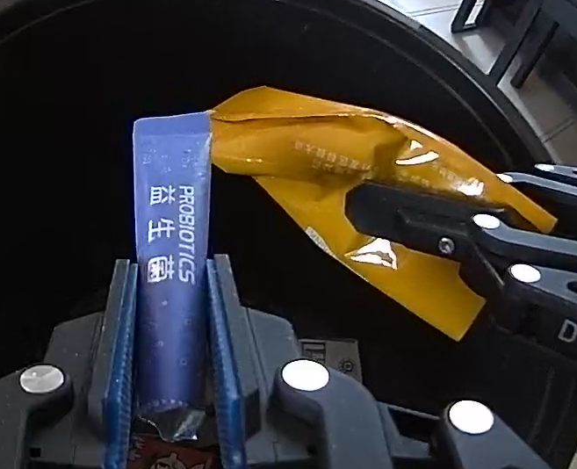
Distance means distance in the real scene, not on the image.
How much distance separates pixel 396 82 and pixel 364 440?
219mm

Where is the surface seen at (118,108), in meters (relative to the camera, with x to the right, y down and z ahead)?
(-0.082, -0.060, 0.247)

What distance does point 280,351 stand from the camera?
9.2cm

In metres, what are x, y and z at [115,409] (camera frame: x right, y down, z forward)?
(-0.025, 0.027, 0.076)

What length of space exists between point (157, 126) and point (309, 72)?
14.2 centimetres

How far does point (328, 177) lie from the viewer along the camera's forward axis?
193mm

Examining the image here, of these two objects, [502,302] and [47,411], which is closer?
[47,411]

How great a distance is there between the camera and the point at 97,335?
0.091 meters

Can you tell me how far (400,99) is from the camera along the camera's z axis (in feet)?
0.860

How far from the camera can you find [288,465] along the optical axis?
7.1 centimetres

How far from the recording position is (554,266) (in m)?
0.137

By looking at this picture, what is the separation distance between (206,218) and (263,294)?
0.804 feet

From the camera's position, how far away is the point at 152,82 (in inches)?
9.81

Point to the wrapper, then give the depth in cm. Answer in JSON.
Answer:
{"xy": [322, 142], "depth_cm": 19.0}

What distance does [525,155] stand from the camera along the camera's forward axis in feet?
0.737

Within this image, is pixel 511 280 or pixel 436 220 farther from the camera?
pixel 436 220

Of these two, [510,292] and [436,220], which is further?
[436,220]

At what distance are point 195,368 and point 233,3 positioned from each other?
0.629 feet
